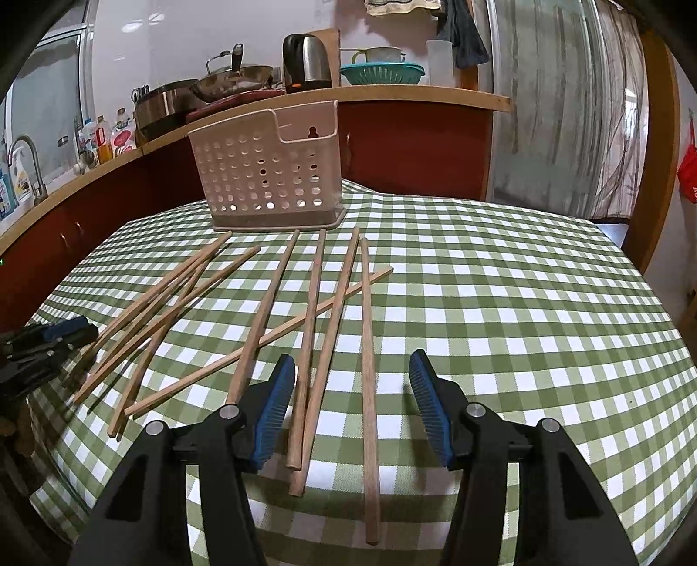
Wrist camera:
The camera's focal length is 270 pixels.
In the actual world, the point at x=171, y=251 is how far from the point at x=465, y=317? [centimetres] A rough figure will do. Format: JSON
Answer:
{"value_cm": 35}
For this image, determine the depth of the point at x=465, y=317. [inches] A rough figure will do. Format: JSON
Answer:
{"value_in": 7}
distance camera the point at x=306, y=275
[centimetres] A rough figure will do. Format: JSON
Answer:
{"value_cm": 23}
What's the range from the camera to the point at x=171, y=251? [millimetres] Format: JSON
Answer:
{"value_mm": 299}
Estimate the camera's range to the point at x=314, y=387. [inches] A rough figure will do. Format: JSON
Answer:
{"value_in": 6}
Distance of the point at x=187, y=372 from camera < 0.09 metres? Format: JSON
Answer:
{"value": false}
